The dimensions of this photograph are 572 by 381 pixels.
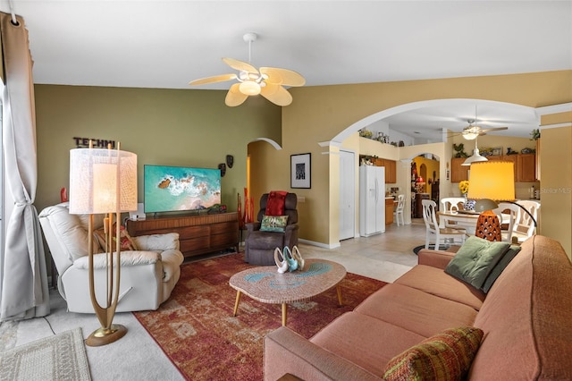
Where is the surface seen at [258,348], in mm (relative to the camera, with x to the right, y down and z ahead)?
(-198, 1147, 1998)

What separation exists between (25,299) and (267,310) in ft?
6.85

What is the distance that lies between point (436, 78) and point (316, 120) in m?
2.09

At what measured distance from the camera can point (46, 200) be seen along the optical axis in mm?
3568

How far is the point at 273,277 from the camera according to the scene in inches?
96.0

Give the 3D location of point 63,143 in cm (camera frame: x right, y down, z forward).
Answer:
(-297, -63, 367)

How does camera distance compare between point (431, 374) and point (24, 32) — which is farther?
point (24, 32)

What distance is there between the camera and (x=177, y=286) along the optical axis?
3197 mm

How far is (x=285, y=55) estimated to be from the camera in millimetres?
3334

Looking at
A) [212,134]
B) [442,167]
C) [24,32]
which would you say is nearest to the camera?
[24,32]

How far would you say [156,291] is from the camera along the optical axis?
2523 millimetres

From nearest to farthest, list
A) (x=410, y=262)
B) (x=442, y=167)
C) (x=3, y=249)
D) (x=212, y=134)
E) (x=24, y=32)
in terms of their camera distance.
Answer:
(x=24, y=32)
(x=3, y=249)
(x=410, y=262)
(x=212, y=134)
(x=442, y=167)

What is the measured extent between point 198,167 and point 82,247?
2542 millimetres

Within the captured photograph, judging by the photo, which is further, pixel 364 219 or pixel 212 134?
pixel 364 219

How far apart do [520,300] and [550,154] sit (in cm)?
324

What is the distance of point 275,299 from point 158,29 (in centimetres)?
251

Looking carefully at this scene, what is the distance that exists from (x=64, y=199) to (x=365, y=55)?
403 centimetres

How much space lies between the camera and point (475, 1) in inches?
82.9

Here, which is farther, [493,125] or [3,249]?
[493,125]

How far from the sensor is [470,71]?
3430 mm

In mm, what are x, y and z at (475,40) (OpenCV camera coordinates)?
(1852, -1460, 2680)

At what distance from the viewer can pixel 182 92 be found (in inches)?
186

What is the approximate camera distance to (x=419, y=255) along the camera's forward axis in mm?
2654
